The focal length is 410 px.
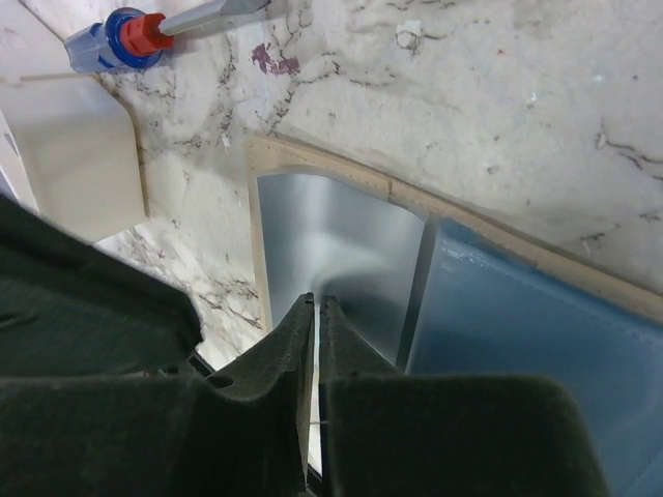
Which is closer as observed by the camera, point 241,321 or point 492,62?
point 492,62

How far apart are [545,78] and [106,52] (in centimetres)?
18.9

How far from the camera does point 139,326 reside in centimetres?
9.8

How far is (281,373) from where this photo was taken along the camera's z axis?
7.9 centimetres

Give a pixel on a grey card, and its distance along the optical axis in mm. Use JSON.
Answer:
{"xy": [337, 260], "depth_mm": 141}

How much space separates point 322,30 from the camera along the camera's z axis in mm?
114

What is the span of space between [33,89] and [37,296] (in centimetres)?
19.3

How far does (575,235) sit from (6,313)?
0.127 m

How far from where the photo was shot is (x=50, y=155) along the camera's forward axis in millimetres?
206

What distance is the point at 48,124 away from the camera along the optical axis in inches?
8.05

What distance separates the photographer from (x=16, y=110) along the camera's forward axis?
201 mm

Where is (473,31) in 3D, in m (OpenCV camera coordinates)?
(0.029, -0.046, 0.085)

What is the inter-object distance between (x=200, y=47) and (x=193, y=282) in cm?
15.0

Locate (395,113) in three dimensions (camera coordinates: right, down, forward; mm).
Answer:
(16, -36, 106)

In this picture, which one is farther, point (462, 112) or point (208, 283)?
point (208, 283)

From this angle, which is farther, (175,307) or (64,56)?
(64,56)

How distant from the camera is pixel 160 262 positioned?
0.993 feet

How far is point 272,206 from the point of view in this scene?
0.512 feet
